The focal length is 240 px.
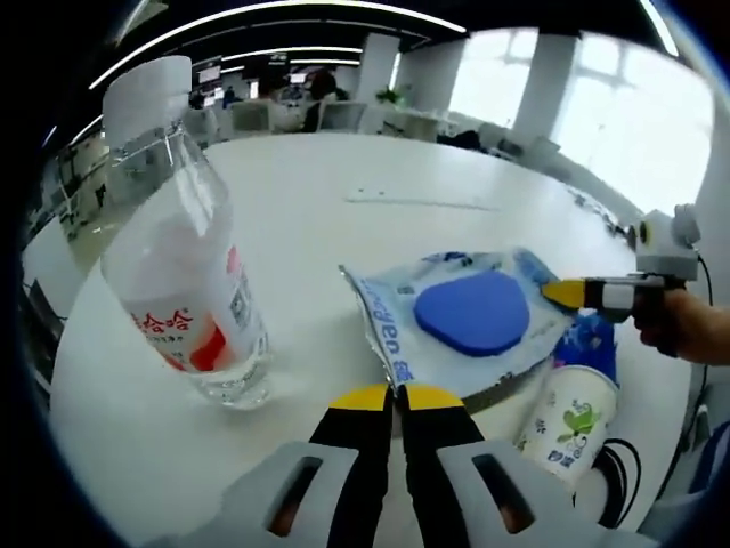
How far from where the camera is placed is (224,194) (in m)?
0.068

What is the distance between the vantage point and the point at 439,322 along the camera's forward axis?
159mm

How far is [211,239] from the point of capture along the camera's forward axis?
6.1cm

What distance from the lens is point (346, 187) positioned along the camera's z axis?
0.381m

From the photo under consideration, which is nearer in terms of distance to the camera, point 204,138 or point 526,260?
point 526,260

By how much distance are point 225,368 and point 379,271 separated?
177mm

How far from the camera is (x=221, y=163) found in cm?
44.4

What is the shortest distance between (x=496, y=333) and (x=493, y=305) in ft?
0.090

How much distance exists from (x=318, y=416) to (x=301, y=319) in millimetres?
80

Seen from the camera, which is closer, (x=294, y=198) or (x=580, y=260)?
(x=294, y=198)

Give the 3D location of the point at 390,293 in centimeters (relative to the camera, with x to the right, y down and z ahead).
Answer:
(0.2, 0.9, 16.9)

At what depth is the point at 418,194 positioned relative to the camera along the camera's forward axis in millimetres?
402

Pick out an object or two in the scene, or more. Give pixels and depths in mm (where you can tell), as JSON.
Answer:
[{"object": "water bottle", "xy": [183, 285]}, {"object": "clear plastic packet", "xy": [456, 331]}, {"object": "paper cup", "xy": [567, 417], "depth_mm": 94}, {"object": "blue packet", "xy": [593, 339]}]

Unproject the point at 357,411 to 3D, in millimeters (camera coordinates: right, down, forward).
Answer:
(-12, 51, 85)

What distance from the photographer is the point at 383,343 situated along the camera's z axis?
0.430 ft

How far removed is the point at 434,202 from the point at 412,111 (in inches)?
128.20

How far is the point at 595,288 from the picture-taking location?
0.515 feet
